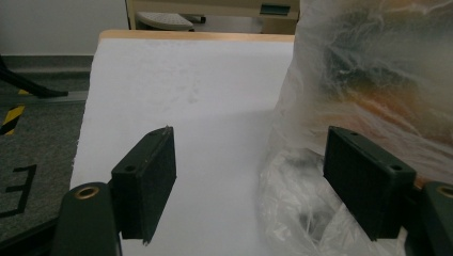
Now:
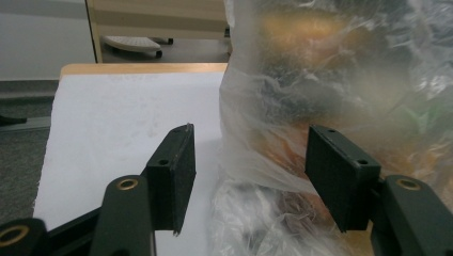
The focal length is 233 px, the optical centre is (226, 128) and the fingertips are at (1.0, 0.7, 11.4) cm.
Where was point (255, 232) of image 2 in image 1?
[315, 213]
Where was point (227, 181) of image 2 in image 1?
[281, 153]
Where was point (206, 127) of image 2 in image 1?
[249, 97]
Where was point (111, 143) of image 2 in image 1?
[150, 107]
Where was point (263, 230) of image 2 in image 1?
[326, 213]
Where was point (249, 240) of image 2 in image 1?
[308, 222]
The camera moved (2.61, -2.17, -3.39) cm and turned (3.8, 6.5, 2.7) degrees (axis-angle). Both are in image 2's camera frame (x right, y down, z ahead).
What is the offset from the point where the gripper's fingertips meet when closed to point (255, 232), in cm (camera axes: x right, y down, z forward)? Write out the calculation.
In image 1: (315, 213)
Lens distortion: small
Without the rotation = (315, 213) rotated by (-3.8, -6.5, -2.7) degrees = (292, 224)
Shift in x = 292 - 255 = 37 px
Pixels from centre = 292 - 226 = 66 px
Depth = (focal length · move right - pixels from centre · move ahead) / shift = (233 · 2.61 - 66 · (-3.39)) / 37 = (608.13 - (-223.74)) / 37 = 831.87 / 37 = 22.5 cm
Right of the camera = (x - centre x) · depth / focal length = (255 - 226) · 22.5 / 233 = 2.8 cm
Down from the camera = (y - centre y) · depth / focal length = (232 - 128) · 22.5 / 233 = 10.0 cm
Offset = (right, down, depth) - fingertips = (2.8, 10.0, 22.5) - (1.0, 0.7, 11.4) = (1.8, 9.3, 11.1) cm
Between the fingers? no
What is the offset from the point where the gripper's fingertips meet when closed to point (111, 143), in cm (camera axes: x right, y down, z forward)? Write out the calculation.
In image 1: (150, 107)
Lens distortion: small
Without the rotation = (150, 107) rotated by (-3.8, -6.5, -2.7) degrees = (119, 126)
Shift in y = 126 - 143 = -17 px
Pixels from centre = 126 - 128 = -2 px
Depth = (focal length · move down - pixels from centre · move ahead) / shift = (233 · (-2.17) - (-2) · (-3.39)) / (-17) = (-505.61 - 6.78) / (-17) = -512.39 / (-17) = 30.1 cm
Right of the camera = (x - centre x) · depth / focal length = (111 - 226) · 30.1 / 233 = -14.9 cm
Down from the camera = (y - centre y) · depth / focal length = (143 - 128) · 30.1 / 233 = 1.9 cm
Offset = (right, down, depth) - fingertips = (-14.9, 1.9, 30.1) - (1.0, 0.7, 11.4) = (-15.9, 1.2, 18.7) cm
Between the fingers? no
